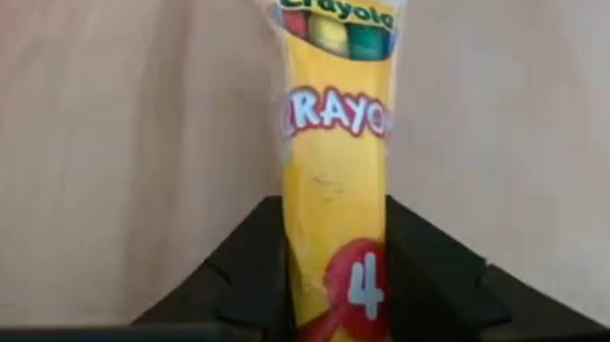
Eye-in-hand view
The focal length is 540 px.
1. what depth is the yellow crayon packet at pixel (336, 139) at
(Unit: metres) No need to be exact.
It's 0.09 m away.
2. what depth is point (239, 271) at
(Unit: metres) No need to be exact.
It's 0.07 m away.
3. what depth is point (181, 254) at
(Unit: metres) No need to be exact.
It's 0.11 m away.
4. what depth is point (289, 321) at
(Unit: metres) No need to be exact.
It's 0.08 m away.
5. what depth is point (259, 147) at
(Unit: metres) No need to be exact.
It's 0.13 m away.
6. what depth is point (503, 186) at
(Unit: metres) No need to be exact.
It's 0.14 m away.
